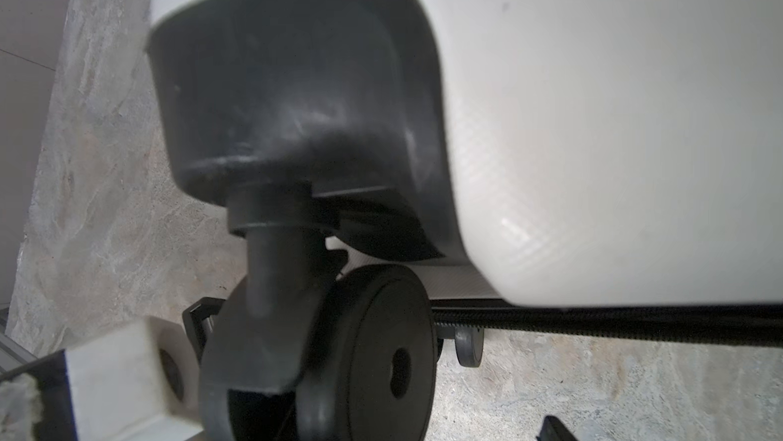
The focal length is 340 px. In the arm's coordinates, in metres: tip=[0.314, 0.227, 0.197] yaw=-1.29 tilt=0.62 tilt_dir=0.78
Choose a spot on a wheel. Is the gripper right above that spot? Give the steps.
Wheel: at (374, 388)
Spot straight below the gripper: (421, 429)
Error right in the image ≈ -0.007 m
Error up in the image ≈ 0.016 m
Image right, in the arm's axes = (cos(yaw), sin(yaw)) = (cos(-1.29), sin(-1.29)) = (0.277, -0.961)
Image up, in the arm's axes = (-sin(yaw), cos(yaw)) = (0.961, 0.277)
Move = error right * image right + error up * image up = -0.007 * (0.277, -0.961) + 0.016 * (0.961, 0.277) = (0.013, 0.011) m
Target = tip + move = (0.314, 0.227) + (0.013, 0.011) = (0.327, 0.238) m
Length of the move = sqrt(0.013^2 + 0.011^2) = 0.017 m
Lined up (within 0.02 m)? 0.017 < 0.02, so yes
